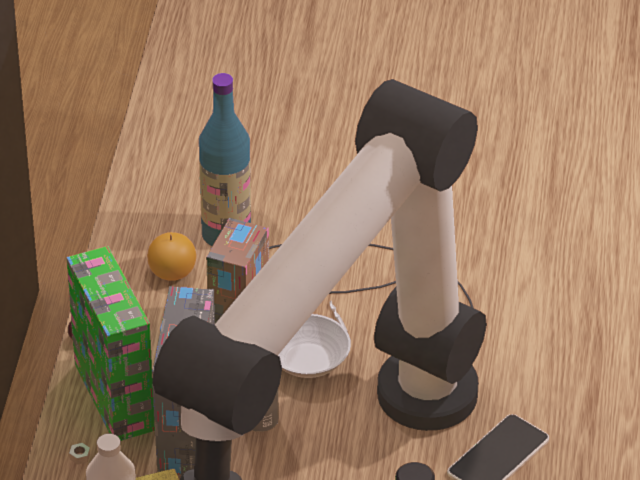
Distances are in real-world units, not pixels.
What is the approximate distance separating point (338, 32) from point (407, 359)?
884 millimetres

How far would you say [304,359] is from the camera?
4071 millimetres

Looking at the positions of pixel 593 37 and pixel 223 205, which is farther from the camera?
pixel 593 37

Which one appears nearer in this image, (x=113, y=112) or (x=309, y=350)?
(x=309, y=350)

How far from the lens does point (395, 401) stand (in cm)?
396.7

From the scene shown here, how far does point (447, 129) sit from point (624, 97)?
1016 mm

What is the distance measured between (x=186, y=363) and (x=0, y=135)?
1.67 meters

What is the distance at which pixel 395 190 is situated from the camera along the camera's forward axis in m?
3.56

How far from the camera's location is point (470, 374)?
13.145ft

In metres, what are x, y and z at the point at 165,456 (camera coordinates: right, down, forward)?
(-0.214, 0.299, 3.886)

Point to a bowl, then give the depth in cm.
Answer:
(316, 348), 408.7 cm

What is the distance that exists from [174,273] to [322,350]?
257 mm

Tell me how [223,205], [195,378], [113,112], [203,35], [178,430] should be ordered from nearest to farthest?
[195,378] < [178,430] < [223,205] < [203,35] < [113,112]

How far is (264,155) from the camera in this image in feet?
14.46

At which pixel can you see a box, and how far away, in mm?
(111, 343), 3821 mm

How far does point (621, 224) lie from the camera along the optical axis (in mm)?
4293

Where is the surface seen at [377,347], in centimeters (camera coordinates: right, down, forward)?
(8.1, 15.1, 394.0)

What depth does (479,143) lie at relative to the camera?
14.534ft

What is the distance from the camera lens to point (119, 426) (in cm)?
393.5
